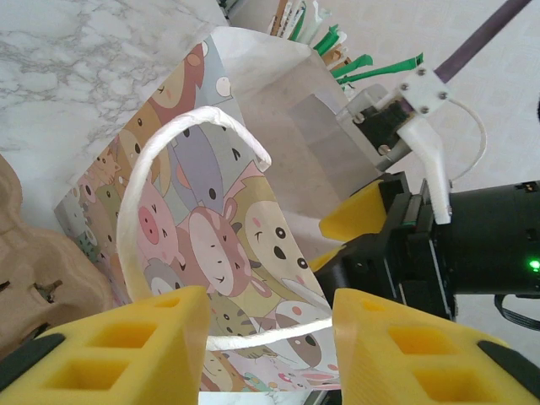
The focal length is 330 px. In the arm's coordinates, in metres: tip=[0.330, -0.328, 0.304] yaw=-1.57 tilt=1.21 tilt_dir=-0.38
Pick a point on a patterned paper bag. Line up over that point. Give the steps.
Patterned paper bag: at (214, 231)
Where the gripper would land: (32, 360)
Gap right in the image ≈ 0.024 m
Gap up in the image ≈ 0.055 m
Image right, in the arm's axes = (cos(yaw), sin(yaw)) = (cos(-1.57), sin(-1.57)) = (0.001, -1.000)
Image up, in the arm's axes = (-sin(yaw), cos(yaw)) = (1.000, 0.001)
Move = gap right * image right + gap up * image up = 0.024 * (0.001, -1.000) + 0.055 * (1.000, 0.001) = (0.055, -0.024) m
Target = tip + move = (0.330, -0.328) + (0.055, -0.024) = (0.385, -0.352) m
Length of the move = sqrt(0.055^2 + (-0.024)^2) = 0.060 m
Lined up already (within 0.02 m)? 0.060 >= 0.02, so no
